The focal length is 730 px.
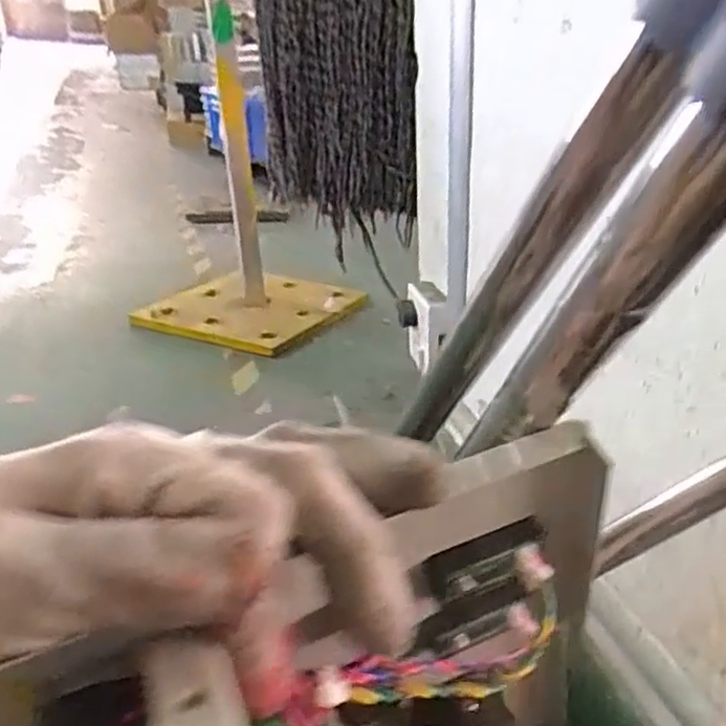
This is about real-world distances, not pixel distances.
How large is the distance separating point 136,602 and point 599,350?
0.139 metres

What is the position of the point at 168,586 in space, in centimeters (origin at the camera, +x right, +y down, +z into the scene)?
(-4.1, 4.8, 15.8)

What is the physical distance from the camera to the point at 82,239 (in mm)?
2083

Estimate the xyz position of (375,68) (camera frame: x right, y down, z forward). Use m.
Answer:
(0.020, -0.334, 0.891)

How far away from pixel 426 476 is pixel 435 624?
0.110 metres

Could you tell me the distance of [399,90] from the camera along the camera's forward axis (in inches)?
35.28

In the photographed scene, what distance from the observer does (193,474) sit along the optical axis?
0.599ft

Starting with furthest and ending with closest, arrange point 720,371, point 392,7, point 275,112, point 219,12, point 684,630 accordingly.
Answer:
1. point 219,12
2. point 275,112
3. point 392,7
4. point 684,630
5. point 720,371

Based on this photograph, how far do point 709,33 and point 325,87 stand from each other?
0.823 m

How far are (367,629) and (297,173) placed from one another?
2.737ft

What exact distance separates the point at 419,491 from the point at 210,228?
6.702ft

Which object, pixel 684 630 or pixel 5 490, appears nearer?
pixel 5 490

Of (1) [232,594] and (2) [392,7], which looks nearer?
(1) [232,594]

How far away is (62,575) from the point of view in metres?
0.162

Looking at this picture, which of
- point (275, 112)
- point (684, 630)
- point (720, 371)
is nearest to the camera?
point (720, 371)

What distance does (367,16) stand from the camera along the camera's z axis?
86.6 centimetres

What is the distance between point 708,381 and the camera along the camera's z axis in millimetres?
373

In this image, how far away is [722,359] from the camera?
14.25 inches

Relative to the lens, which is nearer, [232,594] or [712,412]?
[232,594]

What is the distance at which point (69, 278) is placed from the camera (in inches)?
73.30

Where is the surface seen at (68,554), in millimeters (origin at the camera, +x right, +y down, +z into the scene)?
(-63, 43, 166)

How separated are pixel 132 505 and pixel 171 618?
3.0cm

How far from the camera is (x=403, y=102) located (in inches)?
35.62
